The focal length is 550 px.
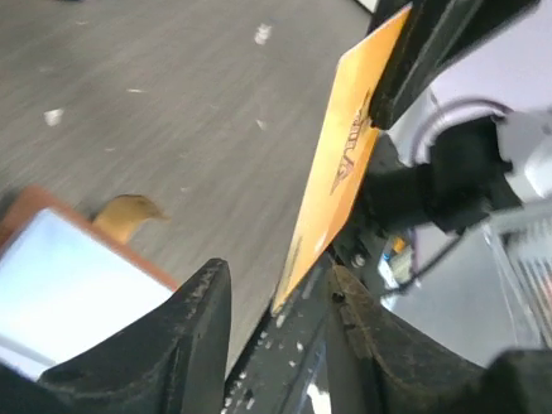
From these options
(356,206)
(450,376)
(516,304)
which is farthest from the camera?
(516,304)

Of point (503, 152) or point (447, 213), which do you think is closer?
point (503, 152)

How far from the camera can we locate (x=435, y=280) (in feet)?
2.10

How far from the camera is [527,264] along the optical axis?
0.86 m

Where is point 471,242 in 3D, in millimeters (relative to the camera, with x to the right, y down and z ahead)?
(277, 51, 766)

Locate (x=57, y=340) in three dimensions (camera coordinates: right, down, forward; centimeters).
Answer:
(-10.1, 6.2, 25.5)

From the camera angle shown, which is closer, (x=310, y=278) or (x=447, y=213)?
(x=310, y=278)

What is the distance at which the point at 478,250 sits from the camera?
2.557 ft

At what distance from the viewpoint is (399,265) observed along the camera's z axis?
0.56m

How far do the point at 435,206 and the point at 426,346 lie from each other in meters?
0.43

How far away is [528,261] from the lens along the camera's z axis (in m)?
0.86

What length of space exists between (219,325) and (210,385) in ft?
0.05

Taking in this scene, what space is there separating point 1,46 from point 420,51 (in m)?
0.23

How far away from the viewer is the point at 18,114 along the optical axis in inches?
10.97

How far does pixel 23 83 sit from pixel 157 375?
259mm

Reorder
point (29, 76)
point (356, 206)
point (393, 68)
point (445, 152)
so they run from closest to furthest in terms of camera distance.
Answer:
point (393, 68) → point (29, 76) → point (445, 152) → point (356, 206)

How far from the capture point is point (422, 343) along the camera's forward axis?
0.09 m

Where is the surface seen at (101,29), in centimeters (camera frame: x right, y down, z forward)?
(-10.6, -10.8, 33.3)

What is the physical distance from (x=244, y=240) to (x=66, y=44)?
6.82 inches

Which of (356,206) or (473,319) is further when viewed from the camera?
(473,319)

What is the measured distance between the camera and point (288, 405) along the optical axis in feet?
1.28

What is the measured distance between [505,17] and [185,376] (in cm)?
15.1

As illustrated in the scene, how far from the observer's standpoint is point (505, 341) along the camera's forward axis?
0.79 m
